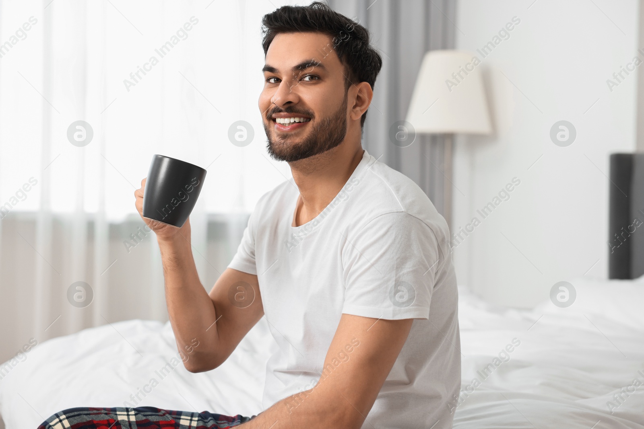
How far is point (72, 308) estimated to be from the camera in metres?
2.42

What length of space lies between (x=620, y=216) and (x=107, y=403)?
85.7 inches

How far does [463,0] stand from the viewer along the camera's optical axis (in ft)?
10.3

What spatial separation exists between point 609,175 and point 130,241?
2241 millimetres

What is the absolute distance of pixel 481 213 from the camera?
9.80 ft

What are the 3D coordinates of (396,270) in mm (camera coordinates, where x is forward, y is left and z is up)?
(744, -105, -79)

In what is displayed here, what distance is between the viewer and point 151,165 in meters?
0.87

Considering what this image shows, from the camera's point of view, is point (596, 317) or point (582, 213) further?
point (582, 213)

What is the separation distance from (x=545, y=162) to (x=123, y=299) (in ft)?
7.14

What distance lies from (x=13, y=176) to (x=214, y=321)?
1734 mm

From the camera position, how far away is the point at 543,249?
2633 mm

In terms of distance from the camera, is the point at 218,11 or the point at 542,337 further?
the point at 218,11

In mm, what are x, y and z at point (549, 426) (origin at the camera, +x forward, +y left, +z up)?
(986, -425, -396)

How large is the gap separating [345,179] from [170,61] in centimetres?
190

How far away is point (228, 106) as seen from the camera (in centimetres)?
270

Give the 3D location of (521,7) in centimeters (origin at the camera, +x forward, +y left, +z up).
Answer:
(274, -104, 107)

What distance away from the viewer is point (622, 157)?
2320mm

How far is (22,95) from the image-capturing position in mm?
2314

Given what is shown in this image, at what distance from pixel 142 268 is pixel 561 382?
196 cm

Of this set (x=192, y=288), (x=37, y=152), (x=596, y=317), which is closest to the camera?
(x=192, y=288)

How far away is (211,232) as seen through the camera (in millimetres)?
2760

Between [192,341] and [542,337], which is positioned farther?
[542,337]

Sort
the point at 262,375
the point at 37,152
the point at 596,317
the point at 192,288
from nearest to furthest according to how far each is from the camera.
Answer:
the point at 192,288 < the point at 262,375 < the point at 596,317 < the point at 37,152
